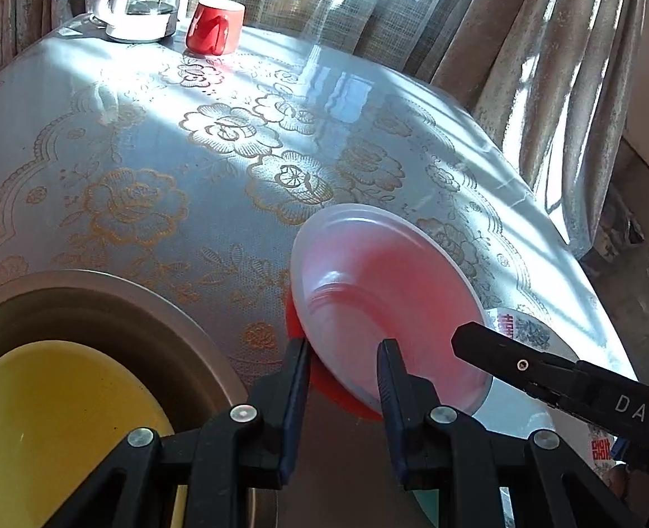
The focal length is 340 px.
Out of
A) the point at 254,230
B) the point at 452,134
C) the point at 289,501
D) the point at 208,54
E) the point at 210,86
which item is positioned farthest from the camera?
the point at 452,134

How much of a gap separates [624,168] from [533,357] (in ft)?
7.788

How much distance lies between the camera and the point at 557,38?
0.658 meters

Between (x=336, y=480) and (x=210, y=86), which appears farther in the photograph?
(x=210, y=86)

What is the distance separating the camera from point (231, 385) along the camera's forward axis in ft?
0.453

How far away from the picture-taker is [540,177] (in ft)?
3.085

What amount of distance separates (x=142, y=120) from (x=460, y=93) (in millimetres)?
959

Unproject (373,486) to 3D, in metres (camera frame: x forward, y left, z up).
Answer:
(0.175, -0.027, -0.135)

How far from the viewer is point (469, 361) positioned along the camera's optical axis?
14.7 centimetres

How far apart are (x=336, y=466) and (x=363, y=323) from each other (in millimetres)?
89

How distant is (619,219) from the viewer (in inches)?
57.17

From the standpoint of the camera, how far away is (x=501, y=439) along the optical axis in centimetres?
7.1

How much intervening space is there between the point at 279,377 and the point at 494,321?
0.650ft

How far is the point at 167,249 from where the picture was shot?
230mm

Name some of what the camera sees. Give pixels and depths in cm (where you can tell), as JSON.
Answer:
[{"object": "metal basin", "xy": [123, 309], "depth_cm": 14.3}, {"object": "round bench", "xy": [134, 158], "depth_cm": 27.2}, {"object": "red mug", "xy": [215, 27], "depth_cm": 41.2}, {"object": "yellow plate", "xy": [61, 432]}]

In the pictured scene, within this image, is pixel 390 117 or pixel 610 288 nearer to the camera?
pixel 390 117

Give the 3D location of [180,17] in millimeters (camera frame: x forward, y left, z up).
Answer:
(465, 270, 444)

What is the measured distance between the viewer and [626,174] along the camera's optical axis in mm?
1500
